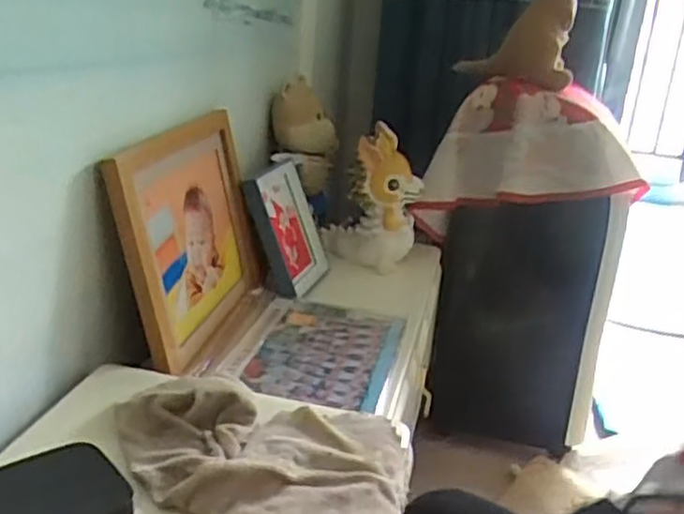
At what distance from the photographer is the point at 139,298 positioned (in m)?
0.79

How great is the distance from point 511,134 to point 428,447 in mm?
626

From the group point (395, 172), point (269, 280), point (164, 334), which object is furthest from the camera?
point (395, 172)

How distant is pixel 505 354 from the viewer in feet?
4.87

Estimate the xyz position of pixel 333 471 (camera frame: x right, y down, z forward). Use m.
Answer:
(-0.008, 0.182, 0.622)

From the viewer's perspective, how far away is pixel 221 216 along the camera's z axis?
96.6 cm

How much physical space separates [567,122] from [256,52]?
0.53 m

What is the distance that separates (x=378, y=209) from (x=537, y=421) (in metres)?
0.60

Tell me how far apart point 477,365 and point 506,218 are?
0.34 metres

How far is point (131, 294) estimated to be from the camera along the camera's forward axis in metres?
0.79

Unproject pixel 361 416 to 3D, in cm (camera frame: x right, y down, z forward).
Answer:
(1.9, 15.5, 70.8)

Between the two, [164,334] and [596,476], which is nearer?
[164,334]

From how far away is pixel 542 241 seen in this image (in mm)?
1335

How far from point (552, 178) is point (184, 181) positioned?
64.4cm

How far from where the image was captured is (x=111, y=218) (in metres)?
0.74

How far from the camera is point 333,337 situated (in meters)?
0.96

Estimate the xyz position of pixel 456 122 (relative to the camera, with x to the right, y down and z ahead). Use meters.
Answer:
(0.192, -0.224, 1.220)

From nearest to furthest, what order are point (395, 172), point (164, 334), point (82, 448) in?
point (82, 448), point (164, 334), point (395, 172)

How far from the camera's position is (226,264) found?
976 mm

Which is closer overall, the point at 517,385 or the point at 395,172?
the point at 395,172

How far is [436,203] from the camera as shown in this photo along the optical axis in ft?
4.08

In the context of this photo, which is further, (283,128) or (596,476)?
(596,476)

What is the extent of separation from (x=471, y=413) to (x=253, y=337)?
698mm
